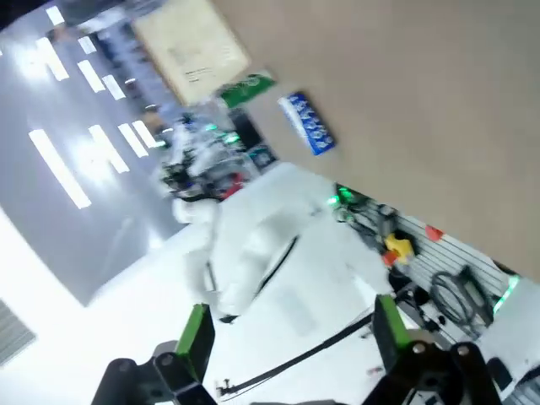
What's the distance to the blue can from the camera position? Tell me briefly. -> 56.8 cm, roughly.
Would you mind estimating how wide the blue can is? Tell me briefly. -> Close to 5.3 cm.
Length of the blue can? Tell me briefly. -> 13.3 cm.
